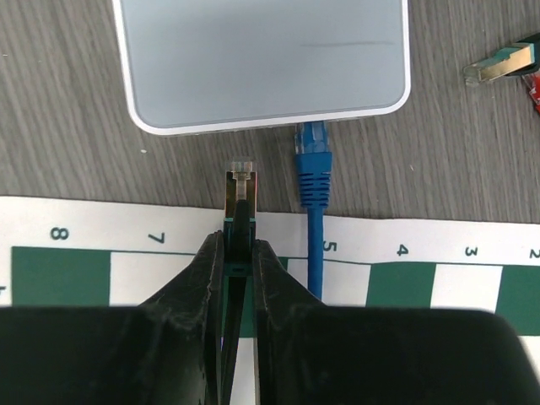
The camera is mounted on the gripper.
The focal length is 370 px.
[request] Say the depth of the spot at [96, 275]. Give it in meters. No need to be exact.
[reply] Depth: 0.14m.
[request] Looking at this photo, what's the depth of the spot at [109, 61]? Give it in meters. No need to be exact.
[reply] I'd estimate 0.13m.
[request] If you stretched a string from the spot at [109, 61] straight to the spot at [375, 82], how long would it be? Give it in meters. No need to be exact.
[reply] Roughly 0.10m.
